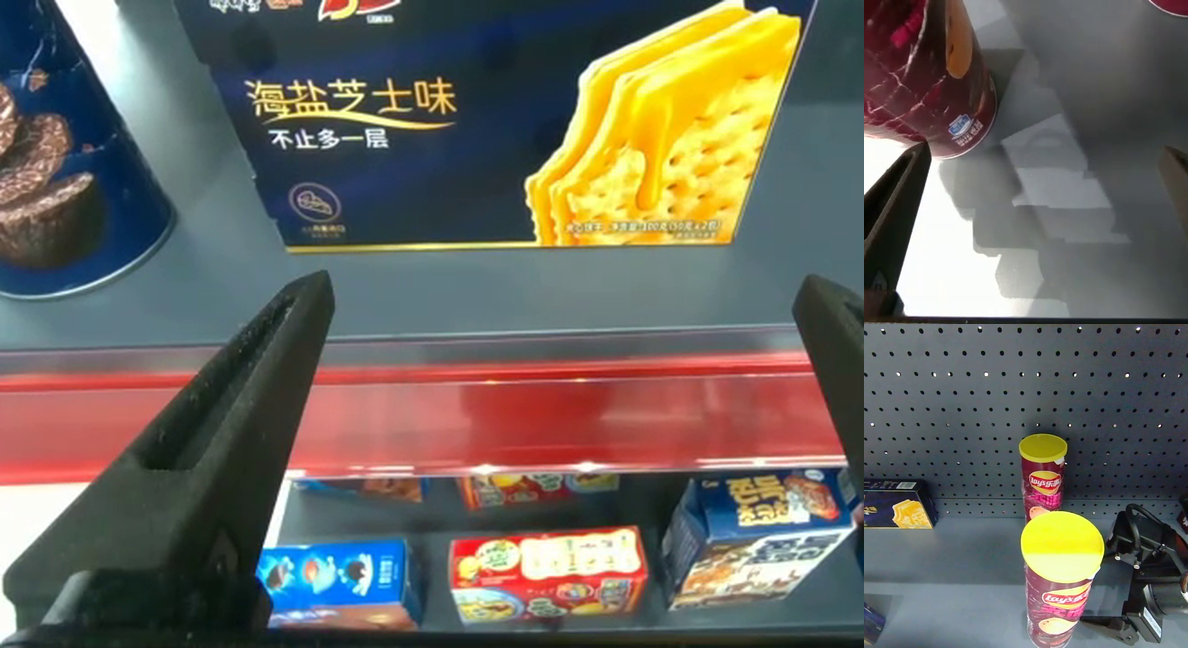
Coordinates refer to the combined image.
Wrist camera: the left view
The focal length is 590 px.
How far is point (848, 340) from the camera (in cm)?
10.2
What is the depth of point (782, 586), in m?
0.454
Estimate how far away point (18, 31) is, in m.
0.153
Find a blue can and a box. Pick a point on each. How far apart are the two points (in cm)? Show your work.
Blue can: at (30, 162), depth ≈ 16.7 cm
Box: at (533, 125), depth ≈ 16.8 cm
Gap across the image ≈ 14.5 cm
Depth gap = 16.8 - 16.7 = 0.1 cm
Distance = sqrt(gap across the image^2 + depth gap^2) = sqrt(14.5^2 + 0.1^2) = 14.5 cm
